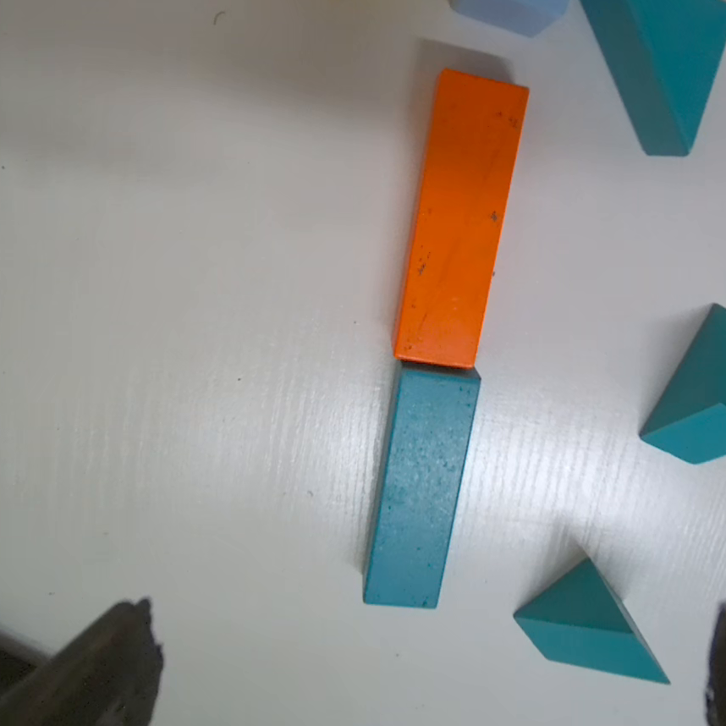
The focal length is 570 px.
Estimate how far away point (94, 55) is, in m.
0.17
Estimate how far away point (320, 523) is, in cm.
22.1
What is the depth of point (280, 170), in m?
0.19
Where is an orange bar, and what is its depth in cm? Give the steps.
Pixel: (475, 126)
Opposite edges: (417, 213), (501, 230)
Size in pixels = √((501 - 417)² + (230 - 213)²) = 86 px
Physical size ≈ 2.8 cm
Distance from the camera = focal length · physical size / size in pixels = 570 · 2.8 / 86 = 18.6 cm
